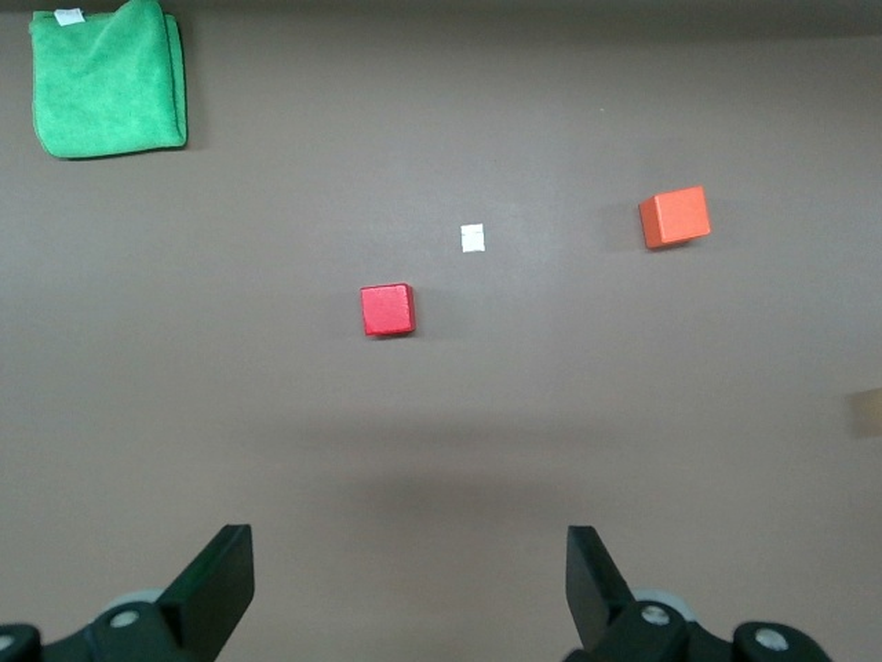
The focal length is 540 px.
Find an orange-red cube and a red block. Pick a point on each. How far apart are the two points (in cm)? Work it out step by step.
Orange-red cube: pixel (675, 217), depth ≈ 53.1 cm
Red block: pixel (387, 304), depth ≈ 55.0 cm
Difference across the image ≈ 30.2 cm
Depth difference = 55.0 − 53.1 = 1.9 cm
Distance = √(difference across the image² + depth difference²) = √(30.2² + 1.9²) = 30.3 cm
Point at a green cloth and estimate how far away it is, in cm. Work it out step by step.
Location: (108, 72)
Opposite edges: (34, 88), (181, 70)
Size in the image = √((181 − 34)² + (88 − 70)²) = 148 px
True size ≈ 16.3 cm
Depth = focal length × true size / size in the image = 540 × 16.3 / 148 = 59.5 cm
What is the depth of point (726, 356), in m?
0.582
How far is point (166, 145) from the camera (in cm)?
58.5
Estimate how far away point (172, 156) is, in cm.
59.5
